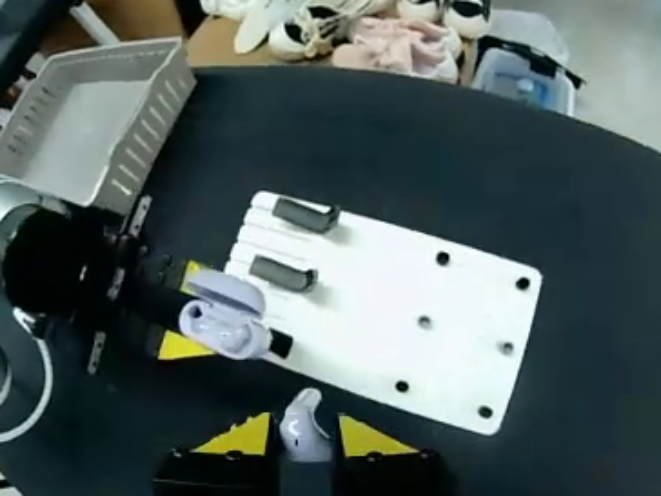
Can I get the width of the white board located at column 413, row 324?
Roughly 15.8 cm.
